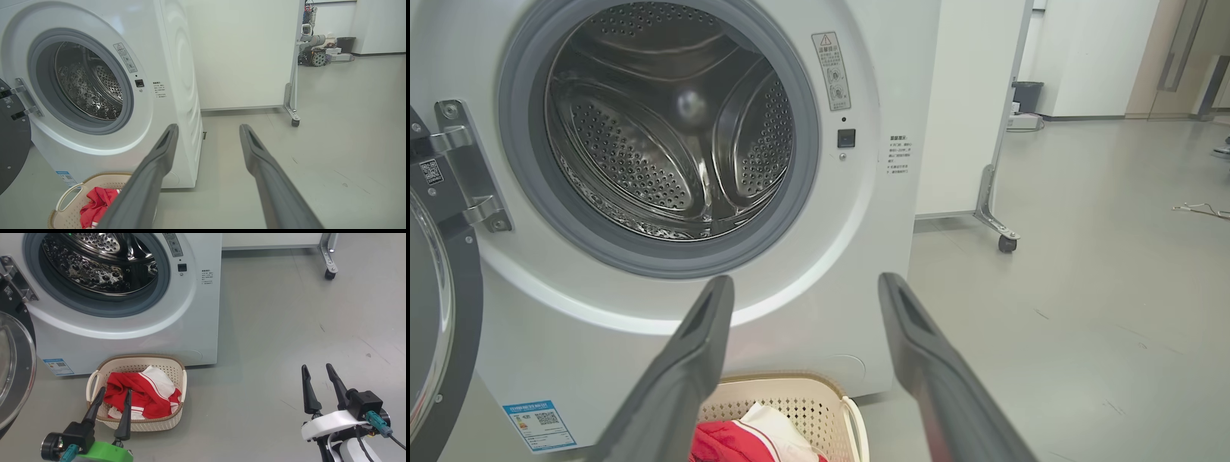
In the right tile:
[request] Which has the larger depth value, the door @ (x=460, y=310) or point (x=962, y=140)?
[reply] Point (x=962, y=140)
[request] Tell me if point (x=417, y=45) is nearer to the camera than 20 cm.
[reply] No
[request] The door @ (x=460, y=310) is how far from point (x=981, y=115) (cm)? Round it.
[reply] 117 cm
